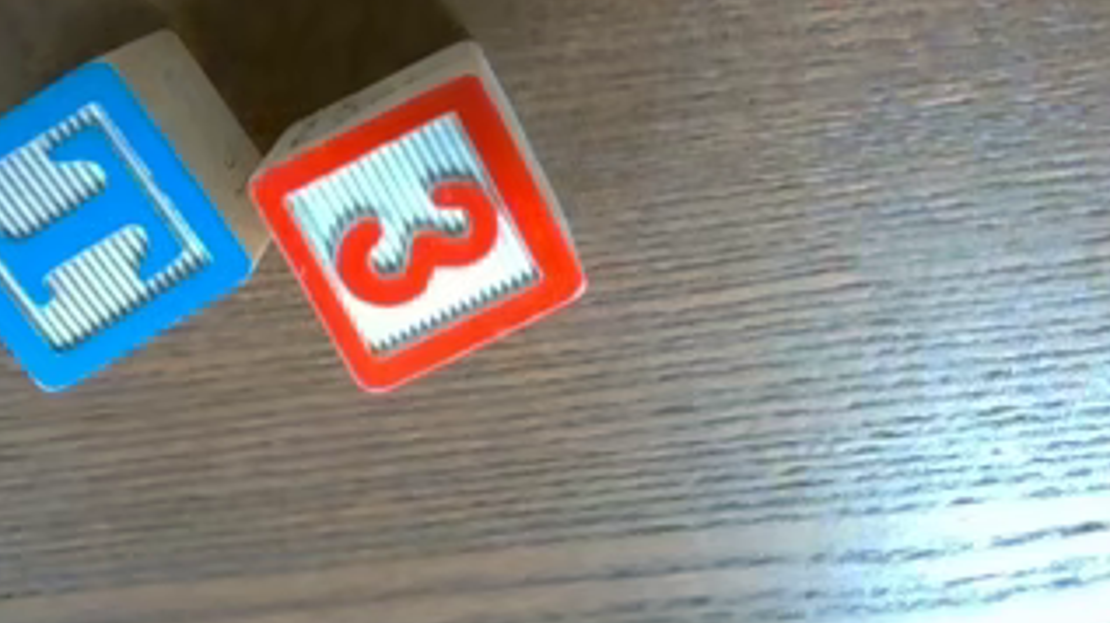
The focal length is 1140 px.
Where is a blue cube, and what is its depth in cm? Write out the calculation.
Pixel: (78, 229)
Edge pixels: (27, 101), (173, 324)
Span in pixels = sqrt((173 - 27)^2 + (324 - 101)^2) = 267 px
Actual span: about 3.0 cm
Distance = focal length * actual span / span in pixels = 1140 * 3.0 / 267 = 12.8 cm
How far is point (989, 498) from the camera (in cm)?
17.9
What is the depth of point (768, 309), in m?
0.169
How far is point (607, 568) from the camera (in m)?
0.178
